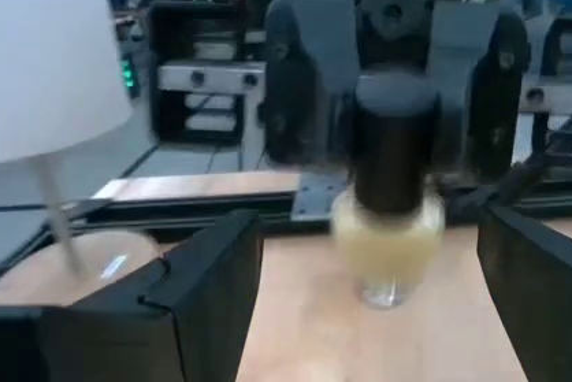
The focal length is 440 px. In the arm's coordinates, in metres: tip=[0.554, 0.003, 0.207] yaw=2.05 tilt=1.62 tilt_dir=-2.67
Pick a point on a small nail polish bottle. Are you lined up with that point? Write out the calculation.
Small nail polish bottle: pixel (386, 218)
Spot straight below the gripper: (370, 233)
Error right in the image ≈ 0.004 m
Error up in the image ≈ -0.008 m, after correcting for the viewing angle (in raw pixels, the point is above the landing spot)
Image right, in the arm's axes = (cos(yaw), sin(yaw)) = (cos(2.05), sin(2.05)) = (-0.461, 0.887)
Image up, in the arm's axes = (-sin(yaw), cos(yaw)) = (-0.887, -0.461)
Move = error right × image right + error up × image up = 0.004 × (-0.461, 0.887) + (-0.008) × (-0.887, -0.461) = (0.005, 0.007) m
New position = tip + move = (0.554, 0.003) + (0.005, 0.007) = (0.559, 0.010) m
Length of the move = √(0.005² + 0.007²) = 0.009 m
Lined up (within 0.02 m)? 0.009 < 0.02, so yes
